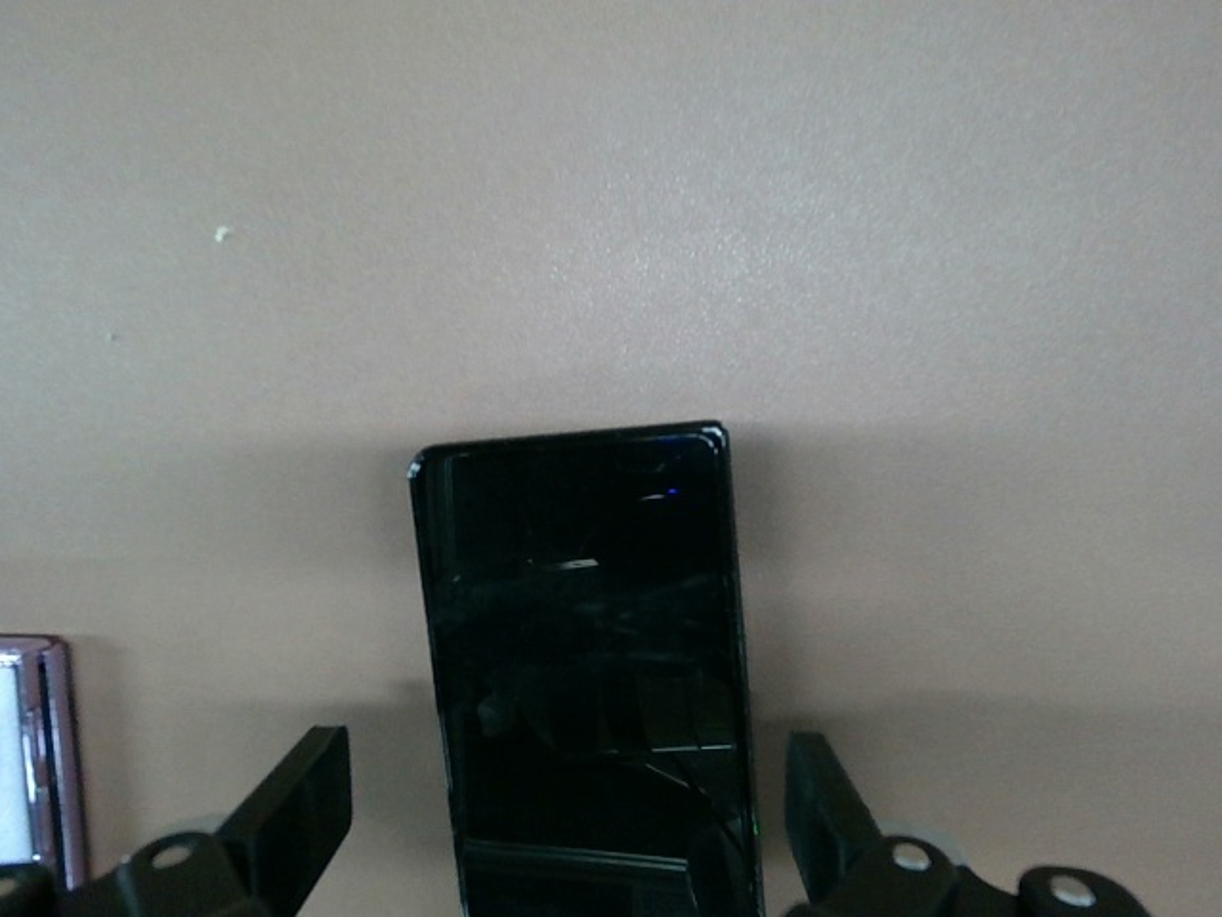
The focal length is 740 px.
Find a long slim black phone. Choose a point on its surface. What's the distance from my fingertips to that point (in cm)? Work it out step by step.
Where the fingertips would meet: at (570, 746), depth ≈ 16.4 cm
Long slim black phone: at (583, 669), depth ≈ 16.0 cm
Forward = object depth - fingertip depth = 16.0 - 16.4 = -0.4 cm
Right of the fingertips ≈ 0.3 cm
Down from the fingertips ≈ -1.8 cm
Straight-line distance = √(forward² + right² + down²) = √((-0.4)² + 0.3² + (-1.8)²) = 1.9 cm
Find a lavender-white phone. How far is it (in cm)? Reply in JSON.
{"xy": [39, 755], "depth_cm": 17.6}
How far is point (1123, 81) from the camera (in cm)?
15.1
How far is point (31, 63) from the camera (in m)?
0.17
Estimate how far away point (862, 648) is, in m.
0.17
